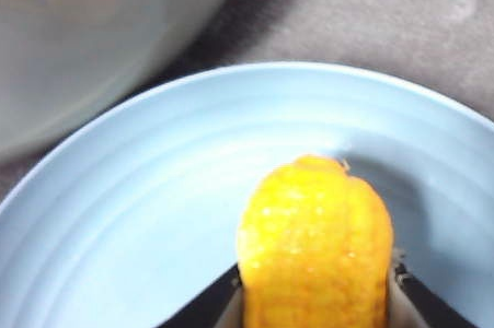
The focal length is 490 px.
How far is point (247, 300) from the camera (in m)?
0.113
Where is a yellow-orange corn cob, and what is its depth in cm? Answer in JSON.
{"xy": [316, 230], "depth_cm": 10.9}
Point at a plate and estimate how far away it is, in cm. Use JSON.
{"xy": [116, 230], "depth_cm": 16.0}
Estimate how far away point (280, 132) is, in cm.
15.4
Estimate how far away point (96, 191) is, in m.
0.158
